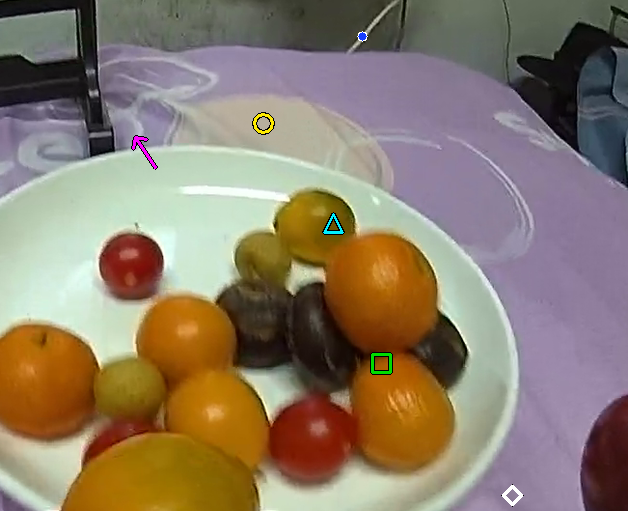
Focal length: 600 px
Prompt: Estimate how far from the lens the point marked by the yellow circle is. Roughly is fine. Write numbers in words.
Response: forty-three centimetres

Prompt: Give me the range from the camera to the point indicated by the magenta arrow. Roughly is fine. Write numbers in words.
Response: forty-one centimetres

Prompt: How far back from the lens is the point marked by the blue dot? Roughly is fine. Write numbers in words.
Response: one hundred five centimetres

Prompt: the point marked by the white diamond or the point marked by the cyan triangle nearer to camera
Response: the point marked by the white diamond

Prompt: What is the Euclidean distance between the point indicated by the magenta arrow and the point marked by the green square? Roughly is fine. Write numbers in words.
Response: twenty-eight centimetres

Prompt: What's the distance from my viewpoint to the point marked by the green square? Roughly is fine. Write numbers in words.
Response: twenty-one centimetres

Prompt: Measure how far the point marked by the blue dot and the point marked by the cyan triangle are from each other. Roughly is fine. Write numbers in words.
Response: eighty-four centimetres

